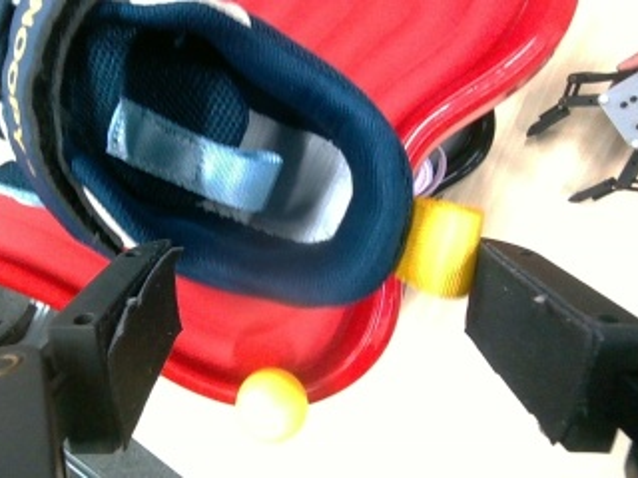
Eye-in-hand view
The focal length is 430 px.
If the photo were a map with north at the top, would the navy sneaker be north of the yellow knob?
1: yes
2: no
Answer:
1
Would the test x < width / 2 evaluate to true for the navy sneaker?
1: no
2: yes
Answer:
2
Would someone who claims the navy sneaker lies right of the image centre be mistaken?
1: no
2: yes
Answer:
2
